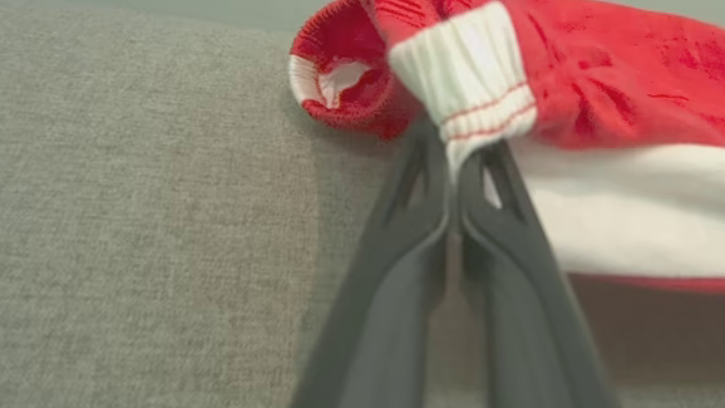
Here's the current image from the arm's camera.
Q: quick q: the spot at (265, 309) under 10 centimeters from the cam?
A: no
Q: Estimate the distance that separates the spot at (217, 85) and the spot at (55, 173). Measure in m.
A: Roughly 0.065 meters.
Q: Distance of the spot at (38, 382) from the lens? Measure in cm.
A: Roughly 14.8 centimeters from the viewpoint.
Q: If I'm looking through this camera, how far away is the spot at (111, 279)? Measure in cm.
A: Estimated at 16.7 centimeters.
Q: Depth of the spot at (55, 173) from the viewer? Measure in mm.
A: Looks like 188 millimeters.
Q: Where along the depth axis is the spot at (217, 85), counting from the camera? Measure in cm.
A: About 23.1 centimeters from the camera.
